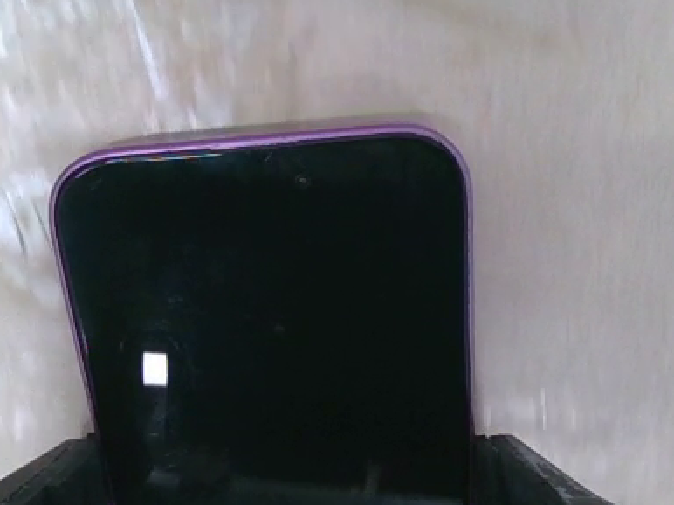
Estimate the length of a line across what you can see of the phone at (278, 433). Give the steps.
True size ≈ 7.1 cm
Opposite edges: (97, 437), (471, 429)
Apparent size = √((471 - 97)² + (437 - 429)²) = 374 px
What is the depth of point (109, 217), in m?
0.126
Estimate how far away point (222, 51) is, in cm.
12.6
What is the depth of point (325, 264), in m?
0.131
